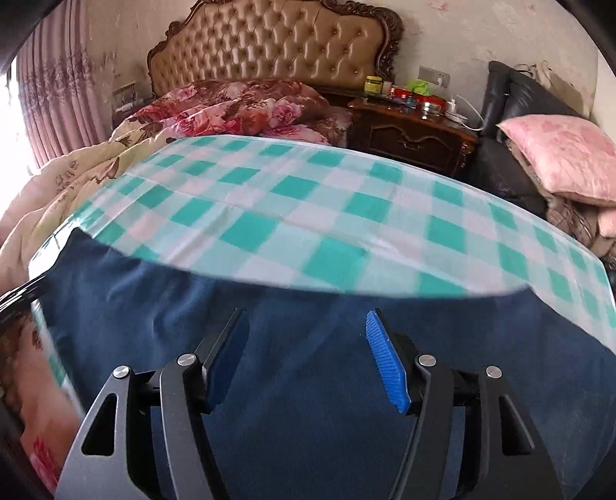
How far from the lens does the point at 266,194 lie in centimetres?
33.9

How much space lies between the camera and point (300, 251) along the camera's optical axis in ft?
0.843

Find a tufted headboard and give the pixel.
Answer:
(277, 42)

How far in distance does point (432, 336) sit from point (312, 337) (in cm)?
10.5

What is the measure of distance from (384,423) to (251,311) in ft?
0.476

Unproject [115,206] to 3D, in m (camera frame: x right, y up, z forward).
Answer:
(-0.380, 0.095, 0.343)

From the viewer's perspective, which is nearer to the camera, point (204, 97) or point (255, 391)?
point (255, 391)

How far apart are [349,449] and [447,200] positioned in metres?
0.357

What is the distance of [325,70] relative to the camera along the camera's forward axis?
1.055 metres

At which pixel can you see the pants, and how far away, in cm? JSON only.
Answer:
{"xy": [308, 404], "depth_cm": 14.7}

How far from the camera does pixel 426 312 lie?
7.61 inches

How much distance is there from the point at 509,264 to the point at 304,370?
0.960ft

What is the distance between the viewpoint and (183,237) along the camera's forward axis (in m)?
0.281

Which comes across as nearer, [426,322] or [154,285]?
[426,322]

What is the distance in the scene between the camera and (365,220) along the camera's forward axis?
0.292m

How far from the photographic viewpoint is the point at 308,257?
0.822 feet

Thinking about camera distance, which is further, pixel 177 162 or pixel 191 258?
pixel 177 162

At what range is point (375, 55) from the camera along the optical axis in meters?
0.893

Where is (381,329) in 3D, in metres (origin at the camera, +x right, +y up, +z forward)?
(0.031, -0.032, 0.096)
